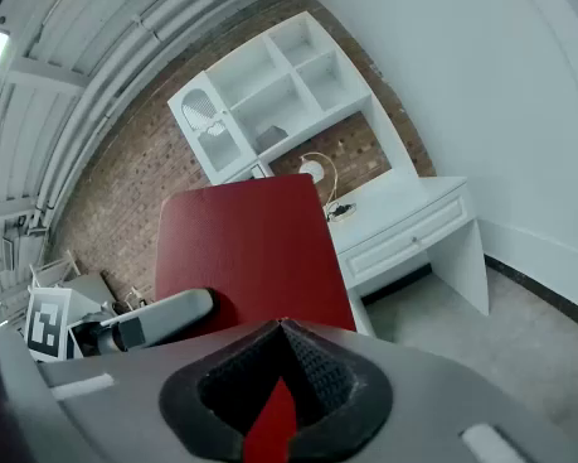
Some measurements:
1. What's the depth to pixel x=291, y=295, in m? Number only.
0.152
2. How far is pixel x=127, y=265 from where the picture was taken, in m? Number only.
1.700
3. Estimate the distance between the camera and the red cover @ x=244, y=255. Measure in m. Number only.
0.165
4. quick q: pixel x=333, y=232 under 2 m from the cam? Yes or no?
Yes.
5. Ranking pixel x=244, y=175 and pixel x=151, y=133 by distance from the camera, which comes out farther?
pixel x=151, y=133
6. how far away is pixel x=249, y=130 from the camera in this shot
Measure in m. Number only.
1.157
7. What's the range from the camera to pixel x=270, y=75, in m? Number only.
1.060
